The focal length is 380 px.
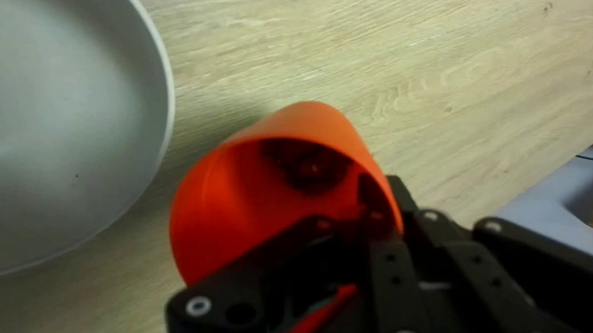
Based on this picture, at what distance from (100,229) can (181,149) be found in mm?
97

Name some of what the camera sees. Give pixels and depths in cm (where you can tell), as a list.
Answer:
- cup (218, 211)
- bowl (57, 107): 20.8 cm

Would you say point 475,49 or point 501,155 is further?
point 501,155

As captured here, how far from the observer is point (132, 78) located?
0.647ft

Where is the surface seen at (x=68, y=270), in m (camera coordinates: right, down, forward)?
(-0.157, 0.072, 0.267)

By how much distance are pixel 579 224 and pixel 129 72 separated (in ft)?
4.244

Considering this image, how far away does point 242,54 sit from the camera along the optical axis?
26.8cm

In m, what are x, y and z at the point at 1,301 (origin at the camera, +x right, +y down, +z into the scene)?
(-0.190, 0.087, 0.250)

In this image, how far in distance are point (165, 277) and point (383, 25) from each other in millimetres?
283

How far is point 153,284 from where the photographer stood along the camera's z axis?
315mm

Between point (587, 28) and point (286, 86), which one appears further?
point (587, 28)

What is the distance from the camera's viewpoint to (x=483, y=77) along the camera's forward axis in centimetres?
45.1

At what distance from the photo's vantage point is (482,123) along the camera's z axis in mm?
501

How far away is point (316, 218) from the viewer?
121 millimetres

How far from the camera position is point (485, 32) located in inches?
16.27

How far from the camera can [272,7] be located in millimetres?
265

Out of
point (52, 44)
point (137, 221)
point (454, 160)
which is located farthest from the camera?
point (454, 160)

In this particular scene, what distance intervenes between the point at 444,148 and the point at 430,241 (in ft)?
1.296
